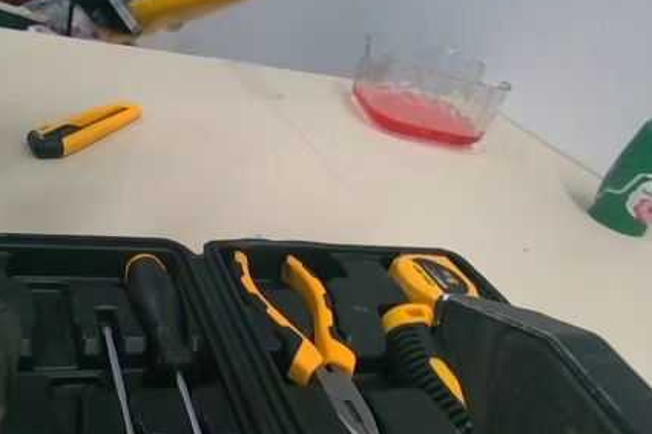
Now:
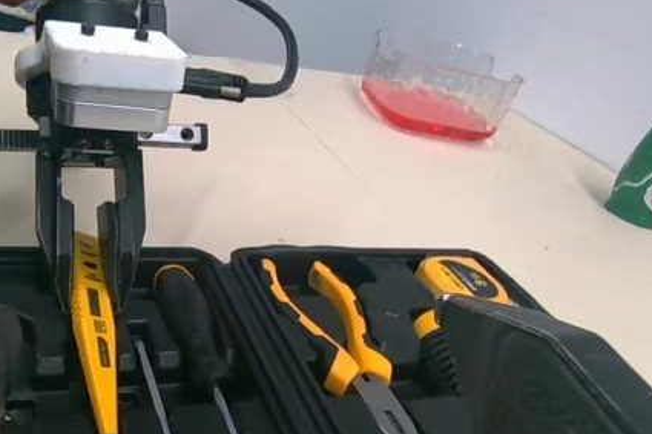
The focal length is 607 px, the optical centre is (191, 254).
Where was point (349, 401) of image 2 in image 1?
[309, 390]
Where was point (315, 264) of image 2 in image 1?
[288, 258]
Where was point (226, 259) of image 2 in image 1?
[198, 251]
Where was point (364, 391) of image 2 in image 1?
[326, 381]
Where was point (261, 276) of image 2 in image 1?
[232, 268]
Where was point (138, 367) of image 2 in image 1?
[104, 351]
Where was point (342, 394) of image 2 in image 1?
[304, 384]
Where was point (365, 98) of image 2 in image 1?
[356, 102]
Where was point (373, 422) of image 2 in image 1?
[332, 411]
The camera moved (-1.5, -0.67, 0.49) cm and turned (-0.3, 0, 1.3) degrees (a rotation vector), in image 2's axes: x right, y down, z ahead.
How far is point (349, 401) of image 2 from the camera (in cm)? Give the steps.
Same point in image 1: (309, 390)
Lens distortion: small
Corrected for the turn = (309, 390) rotated by (0.3, 0, -1.3) degrees = (312, 384)
Shift in x = 312 - 349 = -37 px
Pixels from centre = 312 - 191 = 121 px
Depth = (focal length × move right - pixels from centre × move ahead) / shift = (607 × (-1.5) - 121 × 0.49) / (-37) = (-910.5 - 59.29) / (-37) = -969.79 / (-37) = 26.2 cm
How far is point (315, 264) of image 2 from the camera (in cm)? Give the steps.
Same point in image 1: (288, 258)
Lens distortion: small
Corrected for the turn = (288, 258) rotated by (0.3, 0, -1.3) degrees = (288, 253)
Shift in x = 288 - 315 = -27 px
Pixels from centre = 288 - 191 = 97 px
Depth = (focal length × move right - pixels from centre × move ahead) / shift = (607 × (-1.5) - 97 × 0.49) / (-27) = (-910.5 - 47.53) / (-27) = -958.03 / (-27) = 35.5 cm
